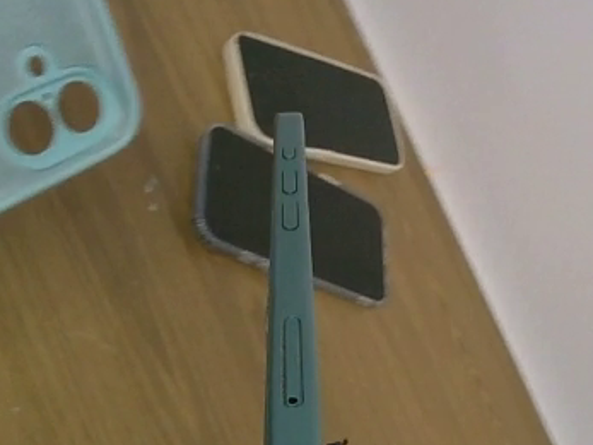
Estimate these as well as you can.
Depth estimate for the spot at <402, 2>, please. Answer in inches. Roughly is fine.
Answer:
About 21 inches.
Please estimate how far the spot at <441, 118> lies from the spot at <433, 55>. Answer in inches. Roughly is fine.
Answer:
About 2 inches.
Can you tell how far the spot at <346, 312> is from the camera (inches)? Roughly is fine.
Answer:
About 16 inches.
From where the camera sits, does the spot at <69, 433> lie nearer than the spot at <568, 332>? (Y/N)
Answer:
Y.
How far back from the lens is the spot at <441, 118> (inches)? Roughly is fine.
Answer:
About 21 inches.
